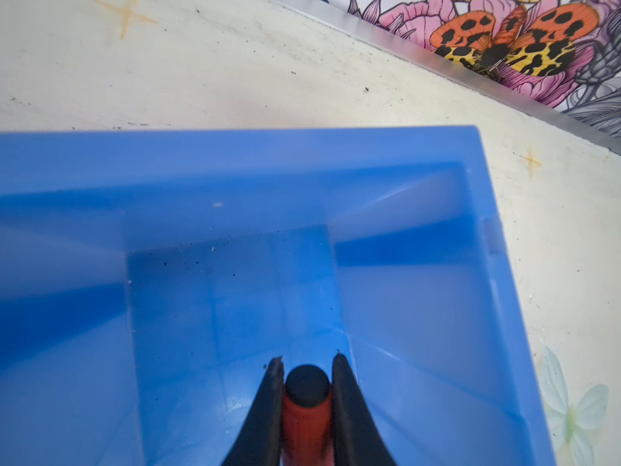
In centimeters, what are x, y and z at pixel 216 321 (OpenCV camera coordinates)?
(-5.7, 5.0, 16.0)

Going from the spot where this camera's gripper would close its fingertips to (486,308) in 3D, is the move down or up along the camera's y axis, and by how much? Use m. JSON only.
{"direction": "up", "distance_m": 0.024}

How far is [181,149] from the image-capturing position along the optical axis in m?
0.060

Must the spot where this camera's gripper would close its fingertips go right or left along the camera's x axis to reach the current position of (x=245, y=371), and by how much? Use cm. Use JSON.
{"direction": "left", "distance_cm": 3.9}

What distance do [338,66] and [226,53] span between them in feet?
0.297

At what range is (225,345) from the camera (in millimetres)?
160

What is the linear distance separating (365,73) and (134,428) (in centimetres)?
27.6

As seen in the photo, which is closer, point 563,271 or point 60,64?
point 60,64

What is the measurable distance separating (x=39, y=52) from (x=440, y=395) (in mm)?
270

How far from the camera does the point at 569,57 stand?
0.270m

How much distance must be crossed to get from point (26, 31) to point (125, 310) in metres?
0.161

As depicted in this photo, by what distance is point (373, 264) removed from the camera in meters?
0.145

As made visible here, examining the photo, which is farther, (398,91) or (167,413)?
(398,91)

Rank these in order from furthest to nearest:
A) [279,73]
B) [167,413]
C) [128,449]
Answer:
1. [279,73]
2. [167,413]
3. [128,449]

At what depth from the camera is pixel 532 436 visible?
8.5cm

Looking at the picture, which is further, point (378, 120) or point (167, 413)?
point (378, 120)

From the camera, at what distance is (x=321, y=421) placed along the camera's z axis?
0.068 m

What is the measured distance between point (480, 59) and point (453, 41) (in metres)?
0.044

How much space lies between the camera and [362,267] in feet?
0.515

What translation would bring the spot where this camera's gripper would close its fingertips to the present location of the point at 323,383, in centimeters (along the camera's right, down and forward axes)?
(0.5, -0.7, -1.6)

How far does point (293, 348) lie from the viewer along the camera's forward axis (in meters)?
0.174

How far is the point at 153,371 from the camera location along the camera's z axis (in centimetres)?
14.6

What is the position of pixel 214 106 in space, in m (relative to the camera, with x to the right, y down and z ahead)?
(-0.066, -0.081, 0.177)

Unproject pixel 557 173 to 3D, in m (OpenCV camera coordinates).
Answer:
(0.283, -0.064, 0.298)

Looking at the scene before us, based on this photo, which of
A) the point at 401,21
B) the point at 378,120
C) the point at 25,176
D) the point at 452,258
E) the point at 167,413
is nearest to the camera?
the point at 25,176

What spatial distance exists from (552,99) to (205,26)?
1.359 feet

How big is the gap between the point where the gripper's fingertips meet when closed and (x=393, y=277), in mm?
61
